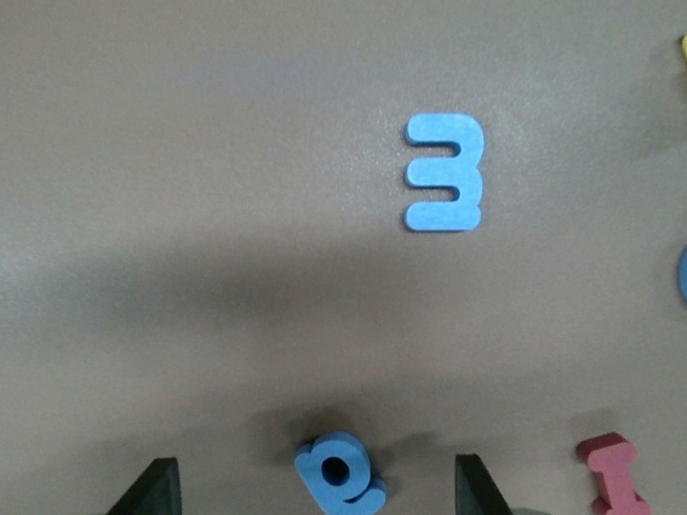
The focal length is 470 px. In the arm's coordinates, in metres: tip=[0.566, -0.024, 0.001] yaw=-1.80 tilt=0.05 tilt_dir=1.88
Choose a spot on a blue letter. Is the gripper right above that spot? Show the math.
Blue letter: at (339, 478)
Where the gripper would land: (318, 463)
Gap right in the picture ≈ 0.006 m
Gap up in the picture ≈ -0.006 m
Picture right, in the arm's axes = (cos(yaw), sin(yaw)) = (cos(-1.80), sin(-1.80)) = (-0.227, -0.974)
Picture up, in the arm's axes = (-sin(yaw), cos(yaw)) = (0.974, -0.227)
Move = gap right · picture right + gap up · picture up = 0.006 · (-0.227, -0.974) + (-0.006) · (0.974, -0.227) = (-0.007, -0.004) m
New position = tip + move = (0.566, -0.024) + (-0.007, -0.004) = (0.559, -0.028) m
Distance to move = √((-0.007)² + (-0.004)²) = 0.008 m
Lined up (within 0.02 m)? 0.008 < 0.02, so yes
